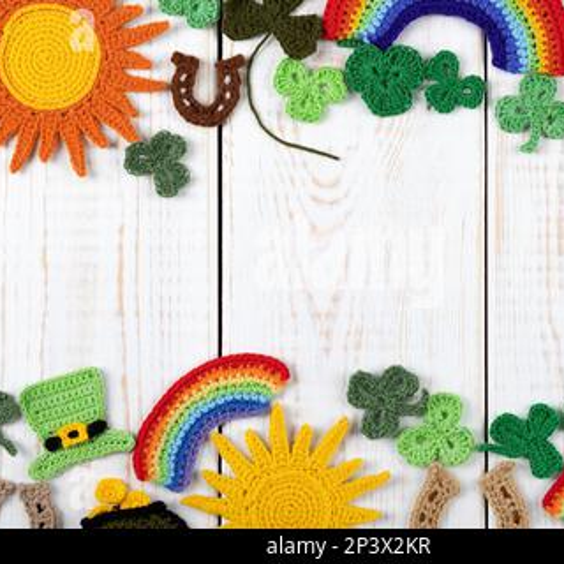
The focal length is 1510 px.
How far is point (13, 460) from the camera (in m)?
1.12
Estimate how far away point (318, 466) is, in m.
1.12
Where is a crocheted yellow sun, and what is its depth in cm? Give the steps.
Pixel: (288, 482)
Edge pixels: (185, 497), (385, 482)
Apparent size = √((385 − 185)² + (497 − 482)²) = 201 px
True size ≈ 14.8 cm
Distance from the camera = focal length × true size ÷ apparent size = 1510 × 14.8 ÷ 201 = 111.2 cm
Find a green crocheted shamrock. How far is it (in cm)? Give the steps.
Pixel: (527, 439)
Edge pixels: (492, 423), (563, 459)
Apparent size = √((563 − 492)² + (459 − 423)²) = 80 px
True size ≈ 5.9 cm
Distance from the camera = focal length × true size ÷ apparent size = 1510 × 5.9 ÷ 80 = 111.4 cm
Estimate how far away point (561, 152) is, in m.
1.13
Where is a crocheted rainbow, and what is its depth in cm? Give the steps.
Pixel: (203, 413)
Edge pixels: (134, 473), (270, 356)
Apparent size = √((270 − 134)² + (473 − 356)²) = 179 px
True size ≈ 13.2 cm
Distance from the camera = focal length × true size ÷ apparent size = 1510 × 13.2 ÷ 179 = 111.4 cm
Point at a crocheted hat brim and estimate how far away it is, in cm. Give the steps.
Pixel: (81, 453)
Edge pixels: (30, 471), (133, 436)
Apparent size = √((133 − 30)² + (471 − 436)²) = 109 px
True size ≈ 8.0 cm
Distance from the camera = focal length × true size ÷ apparent size = 1510 × 8.0 ÷ 109 = 110.8 cm
